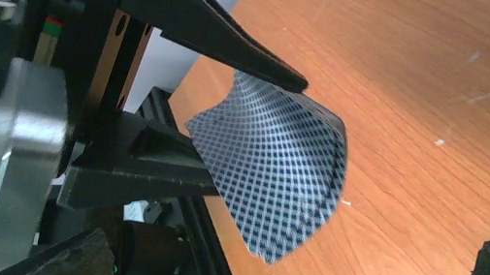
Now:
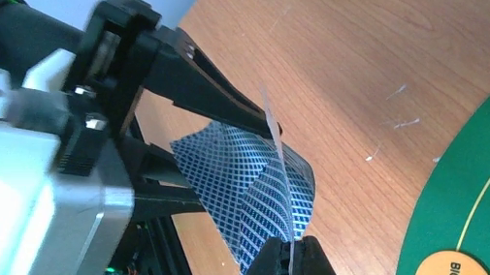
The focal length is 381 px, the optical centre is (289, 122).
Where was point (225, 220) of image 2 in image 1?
moved
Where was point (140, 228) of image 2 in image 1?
[181, 240]
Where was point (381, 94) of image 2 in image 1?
[449, 67]
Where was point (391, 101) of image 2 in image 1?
[462, 73]
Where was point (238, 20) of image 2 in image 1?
[278, 15]
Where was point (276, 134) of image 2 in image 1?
moved
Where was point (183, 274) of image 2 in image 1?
out of view
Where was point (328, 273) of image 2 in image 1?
on the gripper
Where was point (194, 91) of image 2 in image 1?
moved
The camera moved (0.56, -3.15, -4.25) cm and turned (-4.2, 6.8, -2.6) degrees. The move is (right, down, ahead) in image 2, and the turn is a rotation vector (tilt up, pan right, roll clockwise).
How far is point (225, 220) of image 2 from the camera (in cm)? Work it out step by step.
In image 1: it moved, so can't triangulate
Depth by eye ≈ 18.6 cm
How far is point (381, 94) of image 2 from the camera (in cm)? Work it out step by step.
In image 1: (449, 67)
Lens distortion: small
Without the rotation = (449, 67) rotated by (4.2, -6.8, 2.6) degrees = (403, 47)
Disparity in y = 47 - 94 = -47 px
Pixels from centre = 47 - 122 = -75 px
Depth = (focal length * move down - pixels from centre * move ahead) / disparity = (381 * (-3.15) - (-75) * (-4.25)) / (-47) = (-1200.15 - 318.75) / (-47) = -1518.9 / (-47) = 32.3 cm
